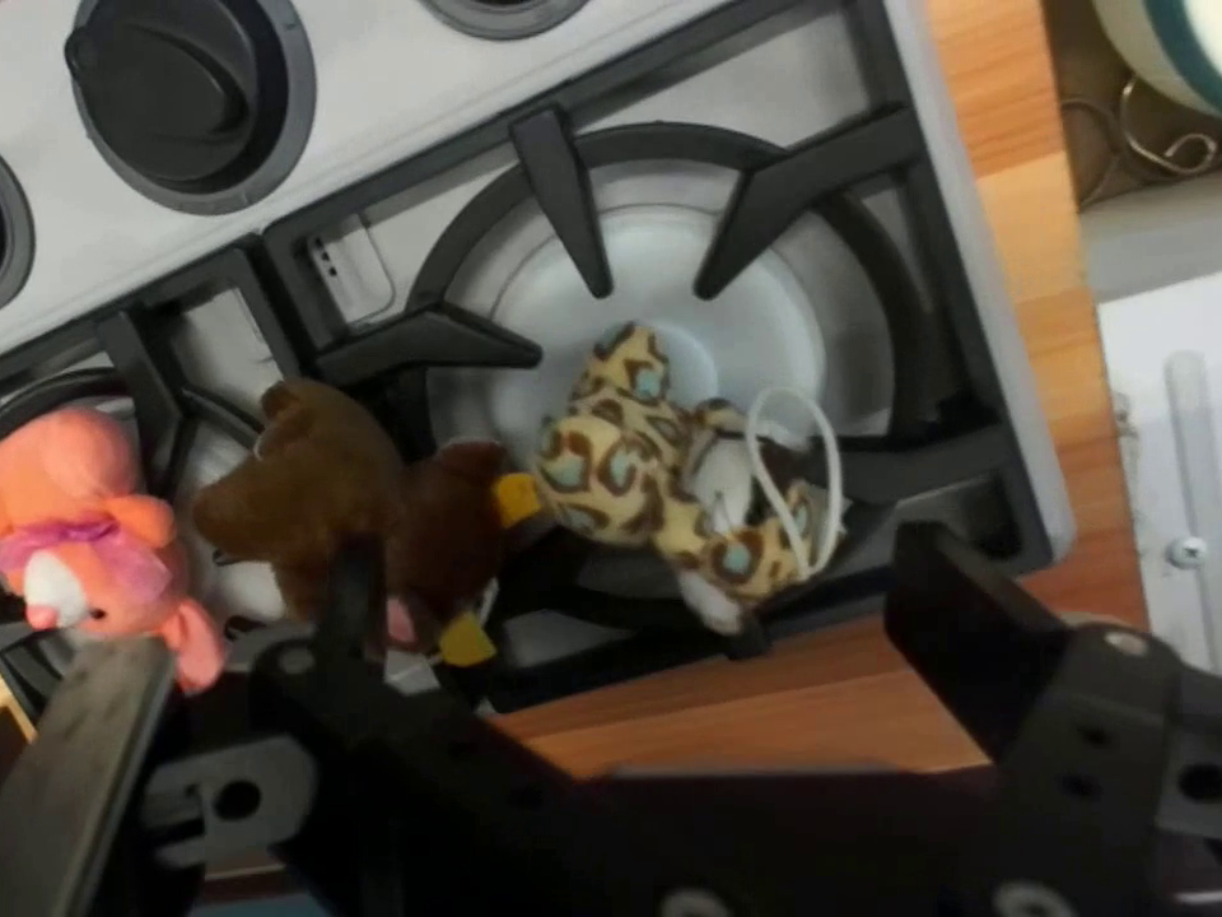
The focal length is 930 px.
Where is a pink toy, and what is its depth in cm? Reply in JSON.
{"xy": [83, 502], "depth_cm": 22.4}
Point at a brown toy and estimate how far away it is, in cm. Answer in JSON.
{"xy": [323, 470], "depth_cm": 19.3}
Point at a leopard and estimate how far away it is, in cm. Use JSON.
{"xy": [616, 470], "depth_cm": 17.6}
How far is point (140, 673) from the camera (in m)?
0.110
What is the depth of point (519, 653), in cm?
24.6
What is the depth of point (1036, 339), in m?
0.210
